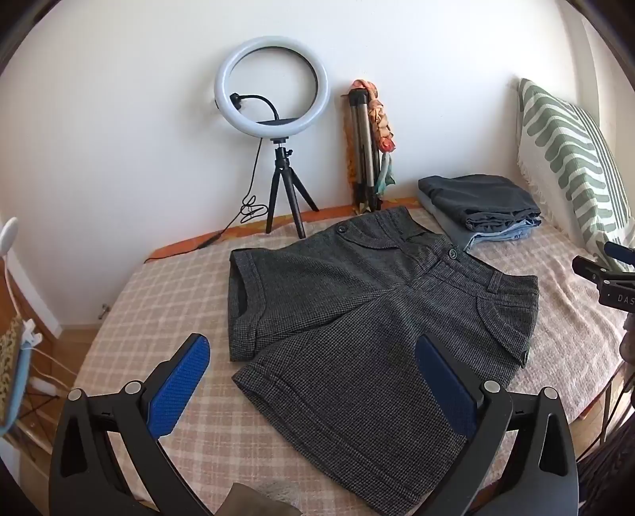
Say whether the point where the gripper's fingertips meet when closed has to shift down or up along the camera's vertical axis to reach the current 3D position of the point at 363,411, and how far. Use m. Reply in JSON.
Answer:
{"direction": "down", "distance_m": 0.110}

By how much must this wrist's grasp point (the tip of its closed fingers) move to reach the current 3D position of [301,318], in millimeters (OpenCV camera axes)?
(-15, 31, 154)

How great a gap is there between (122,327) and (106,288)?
0.57 m

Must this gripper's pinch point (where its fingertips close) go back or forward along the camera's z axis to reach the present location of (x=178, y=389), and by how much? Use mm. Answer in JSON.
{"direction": "back", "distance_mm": 60}

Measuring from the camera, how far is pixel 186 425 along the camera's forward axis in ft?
0.70

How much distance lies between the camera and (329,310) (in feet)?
0.94

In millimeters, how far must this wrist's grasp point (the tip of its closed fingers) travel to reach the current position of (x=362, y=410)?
142

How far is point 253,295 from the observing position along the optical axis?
379mm

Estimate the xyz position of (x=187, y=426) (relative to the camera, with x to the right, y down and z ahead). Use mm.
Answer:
(-150, 194, 213)

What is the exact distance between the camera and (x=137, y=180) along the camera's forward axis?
0.52 meters

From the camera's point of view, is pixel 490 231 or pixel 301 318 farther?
pixel 490 231

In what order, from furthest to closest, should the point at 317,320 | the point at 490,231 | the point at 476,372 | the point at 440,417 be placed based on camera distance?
the point at 490,231
the point at 317,320
the point at 476,372
the point at 440,417

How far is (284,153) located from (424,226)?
33.8 centimetres

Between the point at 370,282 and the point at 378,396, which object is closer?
the point at 378,396

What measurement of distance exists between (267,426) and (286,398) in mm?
40

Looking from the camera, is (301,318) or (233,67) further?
(233,67)

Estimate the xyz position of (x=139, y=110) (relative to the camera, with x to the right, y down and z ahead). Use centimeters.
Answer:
(-45.0, -39.3, 41.2)

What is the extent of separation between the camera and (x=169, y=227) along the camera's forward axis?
619mm

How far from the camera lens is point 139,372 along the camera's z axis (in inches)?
11.15

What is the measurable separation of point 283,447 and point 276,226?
1.606 feet

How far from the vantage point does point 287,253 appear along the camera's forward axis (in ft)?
1.31

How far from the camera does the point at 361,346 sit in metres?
0.26

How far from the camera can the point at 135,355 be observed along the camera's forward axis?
0.31m

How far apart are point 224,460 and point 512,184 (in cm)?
72.7

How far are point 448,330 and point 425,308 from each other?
4.3 centimetres

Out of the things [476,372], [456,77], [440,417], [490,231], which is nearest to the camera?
[440,417]

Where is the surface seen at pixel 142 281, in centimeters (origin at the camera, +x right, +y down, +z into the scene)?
(-43.4, 4.6, 50.5)
